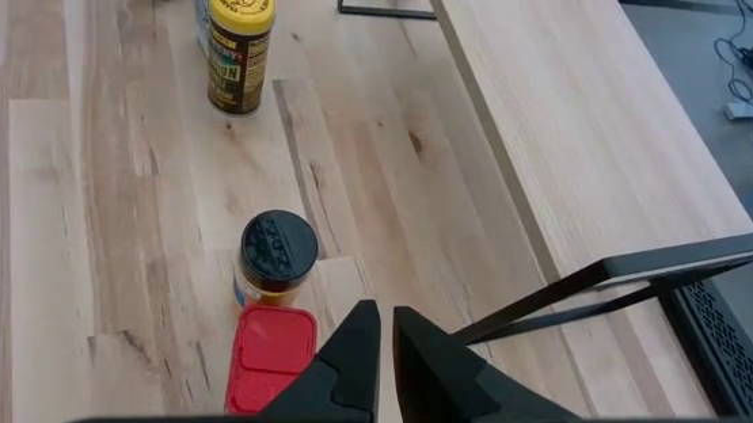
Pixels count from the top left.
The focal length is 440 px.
**Question:** For the dark-lidded orange jar @ (278, 252) to reach the yellow-lidded jar @ (227, 94), which depth direction relative to the camera is needed: farther or closer?
**Answer:** farther

**Question:** Is the dark-lidded orange jar @ (278, 252) too wide for a 0.7 inches grip?
**Answer:** Yep.

**Question:** Could you work out how the yellow-lidded jar @ (227, 94) must move to reach the red box @ (276, 336), in terms of the camera's left/right, up/down and forward/back? (in inches) Count right and down and forward as positive.
**Answer:** [2.5, 7.4, -5.0]

